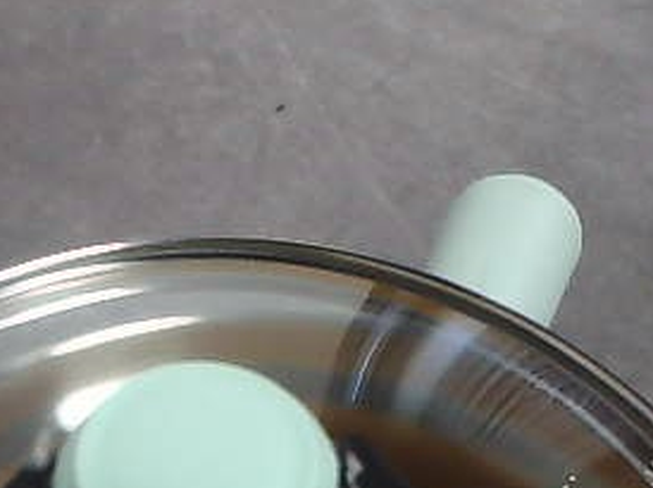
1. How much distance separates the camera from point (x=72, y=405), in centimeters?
Roughly 16.7 cm from the viewpoint.
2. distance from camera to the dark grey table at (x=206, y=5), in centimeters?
Approximately 54.7 cm.
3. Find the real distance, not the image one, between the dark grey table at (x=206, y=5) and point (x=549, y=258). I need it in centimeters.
approx 33.7 cm
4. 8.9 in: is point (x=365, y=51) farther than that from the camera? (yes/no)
yes
